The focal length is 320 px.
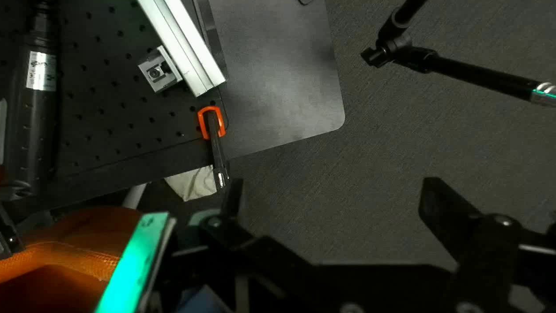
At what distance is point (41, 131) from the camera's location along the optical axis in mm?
348

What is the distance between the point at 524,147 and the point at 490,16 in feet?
1.864

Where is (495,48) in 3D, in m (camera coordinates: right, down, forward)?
(0.822, -0.408, 1.223)

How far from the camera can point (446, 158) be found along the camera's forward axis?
1.323 metres

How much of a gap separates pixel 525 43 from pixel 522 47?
19 mm

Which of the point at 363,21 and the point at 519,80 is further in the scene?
the point at 363,21

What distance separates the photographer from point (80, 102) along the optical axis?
0.377 meters

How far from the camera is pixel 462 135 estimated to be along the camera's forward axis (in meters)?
1.305

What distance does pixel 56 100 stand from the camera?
0.364 m

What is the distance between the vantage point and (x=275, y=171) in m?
1.259

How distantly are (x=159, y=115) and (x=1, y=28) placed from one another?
181 millimetres

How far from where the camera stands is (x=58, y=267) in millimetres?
738

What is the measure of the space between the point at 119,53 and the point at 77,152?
0.129m

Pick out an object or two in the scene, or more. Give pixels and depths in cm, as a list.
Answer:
- orange chair (61,257): 46.5 cm

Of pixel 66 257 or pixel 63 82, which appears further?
pixel 66 257

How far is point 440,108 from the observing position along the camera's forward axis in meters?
1.266

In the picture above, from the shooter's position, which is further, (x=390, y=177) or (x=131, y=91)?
(x=390, y=177)

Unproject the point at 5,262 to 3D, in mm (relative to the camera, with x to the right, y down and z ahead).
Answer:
(-429, 168, 512)
